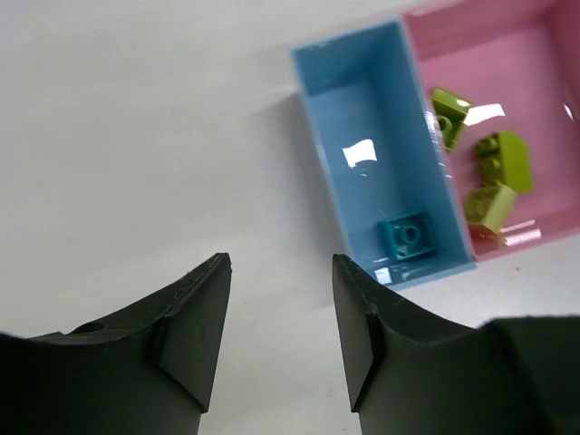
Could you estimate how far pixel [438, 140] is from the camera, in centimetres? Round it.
roughly 22 centimetres

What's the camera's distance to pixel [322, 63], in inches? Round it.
roughly 10 inches

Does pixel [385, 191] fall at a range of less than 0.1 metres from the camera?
no

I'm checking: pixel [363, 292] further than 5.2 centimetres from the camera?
yes

